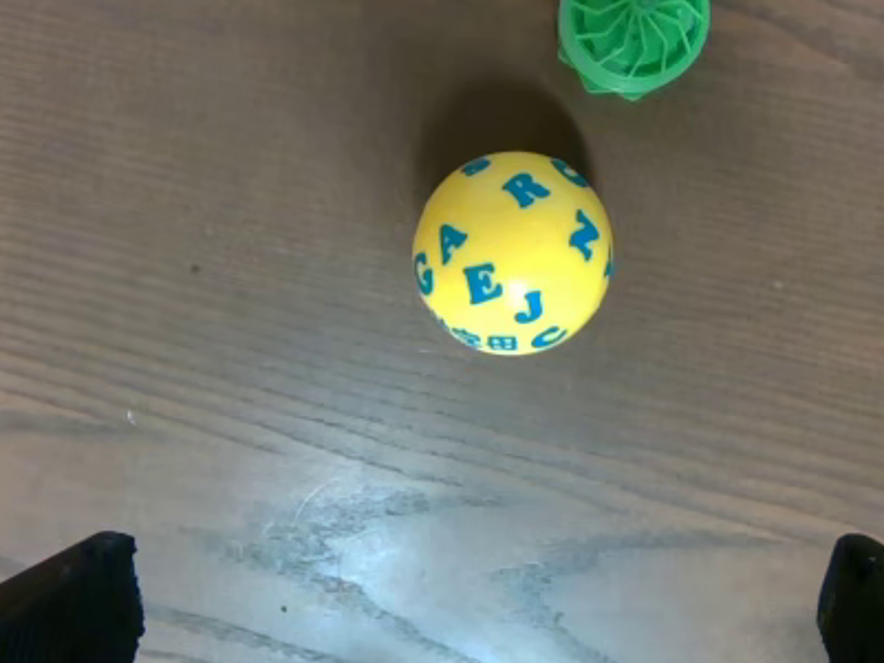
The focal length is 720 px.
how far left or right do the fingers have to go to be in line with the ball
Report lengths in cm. right by 1.3 cm
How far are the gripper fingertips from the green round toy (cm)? 20.9 cm
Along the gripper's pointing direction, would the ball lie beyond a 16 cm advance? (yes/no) no
